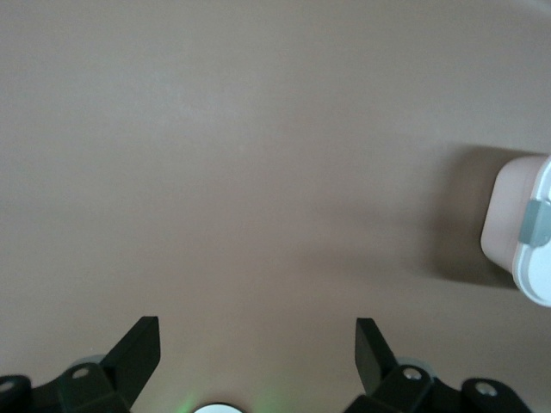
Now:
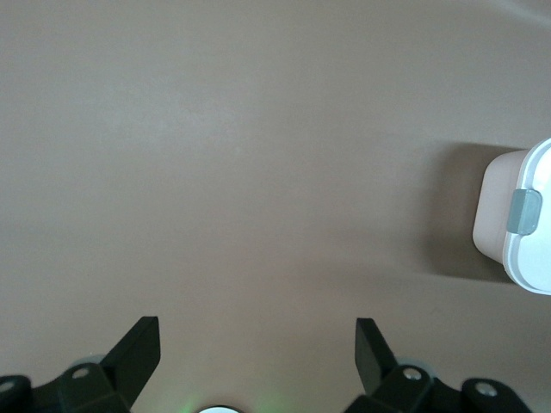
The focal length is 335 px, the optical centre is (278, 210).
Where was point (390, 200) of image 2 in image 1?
[397, 203]
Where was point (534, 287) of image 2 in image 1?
[543, 299]
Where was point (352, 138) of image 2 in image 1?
[360, 138]
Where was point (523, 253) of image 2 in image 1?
[535, 265]
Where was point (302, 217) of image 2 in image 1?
[306, 218]
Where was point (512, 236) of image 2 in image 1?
[524, 246]
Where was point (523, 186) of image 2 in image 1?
[539, 196]
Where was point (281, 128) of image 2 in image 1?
[286, 126]
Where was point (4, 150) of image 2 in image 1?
[1, 142]
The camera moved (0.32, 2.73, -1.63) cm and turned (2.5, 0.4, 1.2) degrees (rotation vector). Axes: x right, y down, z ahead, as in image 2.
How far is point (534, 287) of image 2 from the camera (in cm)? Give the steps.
In image 1: (543, 299)
Lens distortion: small
With the camera's turn undone = (543, 299) rotated by (-2.5, -0.4, -1.2) degrees = (544, 309)
Shift in y = 309 - 287 = 22 px
Pixels from centre = 309 - 210 = 99 px
Depth = (focal length * move down - pixels from centre * move ahead) / shift = (335 * 2.73 - 99 * (-1.63)) / 22 = (914.55 - (-161.37)) / 22 = 1075.92 / 22 = 48.9 cm
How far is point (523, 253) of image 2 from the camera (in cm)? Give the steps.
In image 1: (535, 265)
Lens distortion: small
With the camera's turn undone = (535, 265) rotated by (-2.5, -0.4, -1.2) degrees = (535, 274)
Shift in y = 274 - 253 = 21 px
Pixels from centre = 274 - 210 = 64 px
Depth = (focal length * move down - pixels from centre * move ahead) / shift = (335 * 2.73 - 64 * (-1.63)) / 21 = (914.55 - (-104.32)) / 21 = 1018.87 / 21 = 48.5 cm
